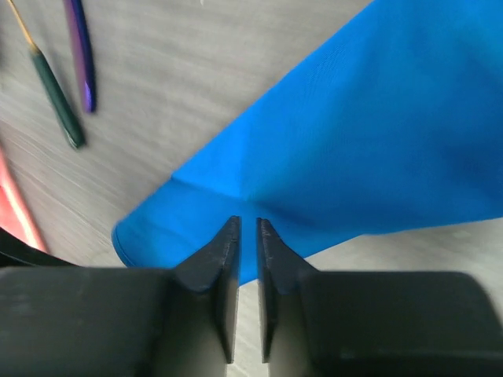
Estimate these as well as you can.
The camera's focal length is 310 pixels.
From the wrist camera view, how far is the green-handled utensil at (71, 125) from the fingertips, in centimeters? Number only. 19.5
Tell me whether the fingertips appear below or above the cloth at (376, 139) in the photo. below
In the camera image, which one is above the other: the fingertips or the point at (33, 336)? the fingertips
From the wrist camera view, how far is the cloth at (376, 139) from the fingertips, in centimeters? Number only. 7.0
